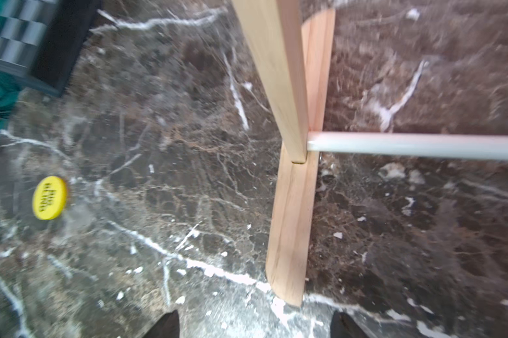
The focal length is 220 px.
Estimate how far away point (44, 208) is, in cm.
26.1
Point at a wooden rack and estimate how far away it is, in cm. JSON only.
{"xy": [291, 218], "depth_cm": 16.6}
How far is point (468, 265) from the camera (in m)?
0.14
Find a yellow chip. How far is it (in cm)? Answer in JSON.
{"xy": [48, 197], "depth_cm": 26.1}
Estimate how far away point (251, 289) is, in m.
0.18
